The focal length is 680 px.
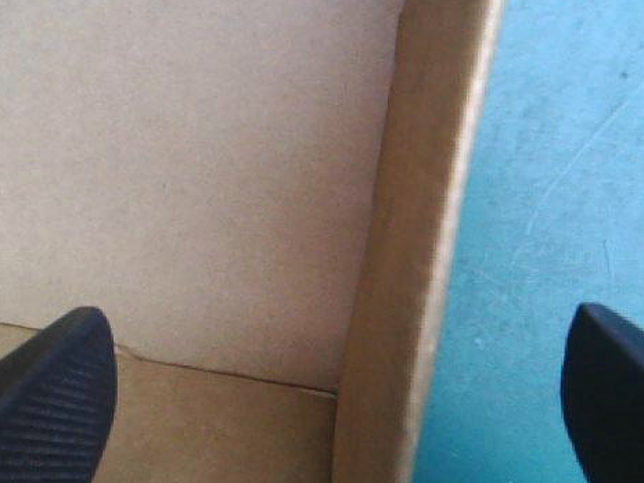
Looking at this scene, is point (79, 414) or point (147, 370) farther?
point (147, 370)

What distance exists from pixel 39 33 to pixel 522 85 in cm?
14.7

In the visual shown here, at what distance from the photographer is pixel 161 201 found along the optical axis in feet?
0.710

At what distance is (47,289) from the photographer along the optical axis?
0.225m

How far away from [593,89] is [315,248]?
9.8cm

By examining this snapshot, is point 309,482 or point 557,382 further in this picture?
point 557,382

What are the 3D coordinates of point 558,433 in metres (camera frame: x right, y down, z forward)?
(0.077, 0.062, 0.232)

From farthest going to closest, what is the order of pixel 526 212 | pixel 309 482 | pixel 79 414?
pixel 526 212 → pixel 309 482 → pixel 79 414

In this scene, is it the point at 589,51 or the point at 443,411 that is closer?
the point at 589,51

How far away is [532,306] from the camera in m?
0.221

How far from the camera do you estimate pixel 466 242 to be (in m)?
0.217

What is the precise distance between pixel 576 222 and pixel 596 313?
10.6 cm

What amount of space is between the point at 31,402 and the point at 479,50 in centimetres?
7.9

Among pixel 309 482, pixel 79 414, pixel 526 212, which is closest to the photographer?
pixel 79 414

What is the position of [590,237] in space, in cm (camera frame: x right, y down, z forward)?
(8.4, -0.1, 21.5)

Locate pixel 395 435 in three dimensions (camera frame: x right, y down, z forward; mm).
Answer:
(12, 32, 119)

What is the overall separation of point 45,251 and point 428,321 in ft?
0.503

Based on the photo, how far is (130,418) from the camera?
0.199 meters

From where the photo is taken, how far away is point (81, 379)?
0.360 feet

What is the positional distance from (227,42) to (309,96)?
0.030 m

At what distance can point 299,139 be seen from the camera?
0.210 metres

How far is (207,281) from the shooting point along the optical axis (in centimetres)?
22.3

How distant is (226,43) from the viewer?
0.665 feet
